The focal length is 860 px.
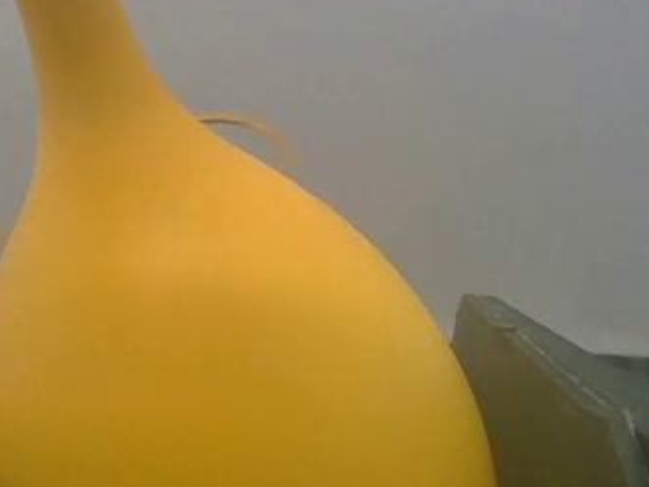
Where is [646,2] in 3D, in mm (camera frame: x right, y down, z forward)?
(181, -137, 495)

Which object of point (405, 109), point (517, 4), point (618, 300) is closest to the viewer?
point (517, 4)

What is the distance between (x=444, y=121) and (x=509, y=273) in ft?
0.514

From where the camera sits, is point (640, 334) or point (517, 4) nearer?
point (517, 4)

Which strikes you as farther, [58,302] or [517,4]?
[517,4]

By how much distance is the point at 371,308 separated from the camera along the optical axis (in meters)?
0.097

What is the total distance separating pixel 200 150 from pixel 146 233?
0.034 ft

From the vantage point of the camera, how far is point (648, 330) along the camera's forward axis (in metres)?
0.704

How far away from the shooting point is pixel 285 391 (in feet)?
0.286

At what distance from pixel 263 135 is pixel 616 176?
0.792 ft

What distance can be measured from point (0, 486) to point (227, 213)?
3.8cm

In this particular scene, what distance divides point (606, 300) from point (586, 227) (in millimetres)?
81

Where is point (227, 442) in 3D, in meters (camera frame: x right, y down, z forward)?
(-0.010, 0.020, 0.085)

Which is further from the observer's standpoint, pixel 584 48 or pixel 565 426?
pixel 584 48

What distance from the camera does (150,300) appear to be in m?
0.084

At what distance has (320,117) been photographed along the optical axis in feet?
1.893

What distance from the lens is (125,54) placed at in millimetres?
80

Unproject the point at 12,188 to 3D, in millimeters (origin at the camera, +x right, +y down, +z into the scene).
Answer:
(-241, -43, 639)

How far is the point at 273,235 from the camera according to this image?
0.297 ft

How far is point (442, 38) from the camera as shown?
52.3 centimetres

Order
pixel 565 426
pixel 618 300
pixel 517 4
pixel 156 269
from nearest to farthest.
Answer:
pixel 156 269 < pixel 565 426 < pixel 517 4 < pixel 618 300

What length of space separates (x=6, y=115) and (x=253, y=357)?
0.558 m

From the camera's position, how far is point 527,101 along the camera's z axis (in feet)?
1.816
